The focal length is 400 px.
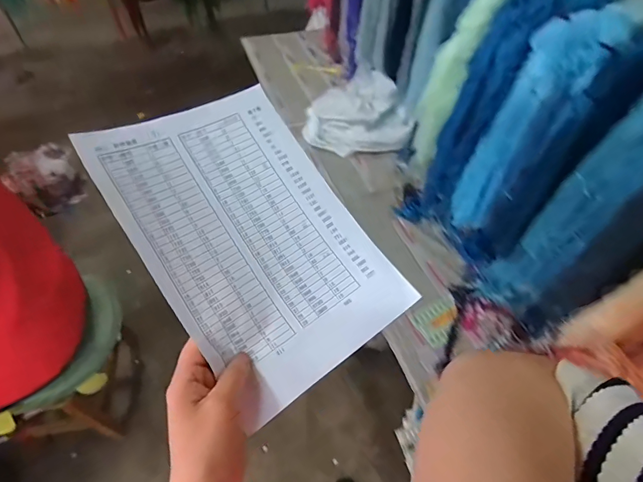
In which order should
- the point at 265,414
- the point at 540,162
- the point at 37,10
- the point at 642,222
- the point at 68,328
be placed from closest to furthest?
the point at 265,414 < the point at 642,222 < the point at 540,162 < the point at 68,328 < the point at 37,10

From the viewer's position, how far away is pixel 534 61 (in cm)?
68.1

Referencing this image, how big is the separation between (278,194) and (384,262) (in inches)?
5.27

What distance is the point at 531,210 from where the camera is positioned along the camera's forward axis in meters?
0.787

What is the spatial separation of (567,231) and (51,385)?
1150 millimetres

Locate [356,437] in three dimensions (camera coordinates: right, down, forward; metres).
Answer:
(0.113, 0.634, 1.281)

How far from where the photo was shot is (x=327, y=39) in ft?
4.964

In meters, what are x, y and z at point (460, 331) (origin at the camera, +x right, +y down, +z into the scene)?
(0.316, 0.206, 0.905)

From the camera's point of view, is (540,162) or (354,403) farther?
(354,403)

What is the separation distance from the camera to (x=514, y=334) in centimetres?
89.2

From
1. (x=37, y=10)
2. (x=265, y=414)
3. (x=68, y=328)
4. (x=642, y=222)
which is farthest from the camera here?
(x=37, y=10)

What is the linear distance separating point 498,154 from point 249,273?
24.50 inches

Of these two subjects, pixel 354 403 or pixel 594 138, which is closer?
pixel 594 138

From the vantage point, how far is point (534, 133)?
0.721 m

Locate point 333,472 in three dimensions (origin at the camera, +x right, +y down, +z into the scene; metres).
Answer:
(0.038, 0.715, 1.227)

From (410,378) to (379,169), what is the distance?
60.3cm

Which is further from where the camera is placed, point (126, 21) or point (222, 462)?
point (126, 21)

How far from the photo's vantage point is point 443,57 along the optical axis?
82.7 centimetres

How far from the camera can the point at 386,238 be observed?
1080 millimetres

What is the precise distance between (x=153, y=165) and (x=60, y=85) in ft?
7.704

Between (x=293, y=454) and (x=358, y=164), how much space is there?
913 millimetres

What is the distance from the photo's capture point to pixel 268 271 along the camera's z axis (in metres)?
0.403

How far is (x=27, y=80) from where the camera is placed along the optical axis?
6.932 feet
